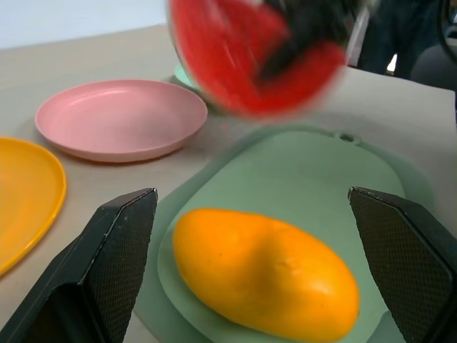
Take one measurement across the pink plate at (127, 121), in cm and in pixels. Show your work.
Actual span ≈ 18.3 cm
Edge pixels: (34, 121), (205, 121)
Span in the image = 205 − 34 = 171 px
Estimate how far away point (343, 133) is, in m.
0.373
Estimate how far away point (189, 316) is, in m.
0.163
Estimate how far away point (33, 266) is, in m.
0.187
